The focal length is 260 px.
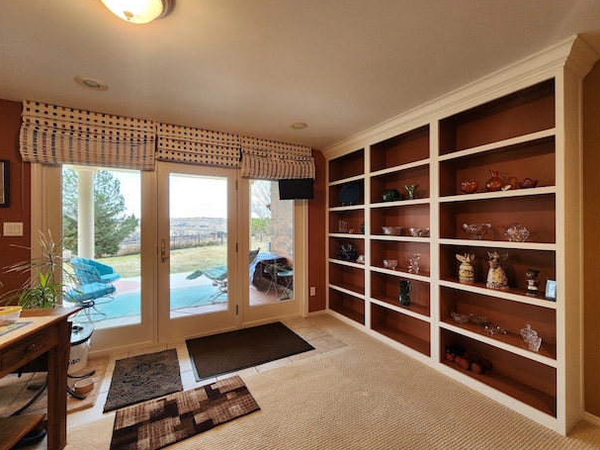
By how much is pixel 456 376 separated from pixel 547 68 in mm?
2325

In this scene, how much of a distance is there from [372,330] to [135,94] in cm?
328

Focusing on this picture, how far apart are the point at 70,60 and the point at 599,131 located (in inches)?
134

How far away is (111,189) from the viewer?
270 centimetres

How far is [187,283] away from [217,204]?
98cm

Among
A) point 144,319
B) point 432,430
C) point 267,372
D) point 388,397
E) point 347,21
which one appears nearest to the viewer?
point 347,21

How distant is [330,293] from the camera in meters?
3.83

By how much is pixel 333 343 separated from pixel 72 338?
2.33 meters

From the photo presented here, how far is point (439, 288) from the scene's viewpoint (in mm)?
2303

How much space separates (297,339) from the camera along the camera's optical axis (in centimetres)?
297

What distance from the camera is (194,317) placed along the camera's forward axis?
120 inches

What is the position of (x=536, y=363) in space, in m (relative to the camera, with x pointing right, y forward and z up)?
(1.79, 1.97, -1.05)

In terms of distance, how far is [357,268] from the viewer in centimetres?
365

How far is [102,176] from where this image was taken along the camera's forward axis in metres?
2.67

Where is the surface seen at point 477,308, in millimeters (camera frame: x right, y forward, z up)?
(1571, 2303, -732)

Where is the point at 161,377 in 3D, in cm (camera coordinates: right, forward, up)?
(-118, 225, -130)

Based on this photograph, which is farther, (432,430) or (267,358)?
(267,358)

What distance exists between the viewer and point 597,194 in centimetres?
164

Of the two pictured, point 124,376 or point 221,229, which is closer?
point 124,376

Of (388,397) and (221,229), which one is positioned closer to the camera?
(388,397)

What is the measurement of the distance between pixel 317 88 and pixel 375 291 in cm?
224

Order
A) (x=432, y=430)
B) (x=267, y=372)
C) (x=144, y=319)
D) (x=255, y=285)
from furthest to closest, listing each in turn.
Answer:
(x=255, y=285) > (x=144, y=319) > (x=267, y=372) > (x=432, y=430)

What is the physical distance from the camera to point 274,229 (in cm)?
361
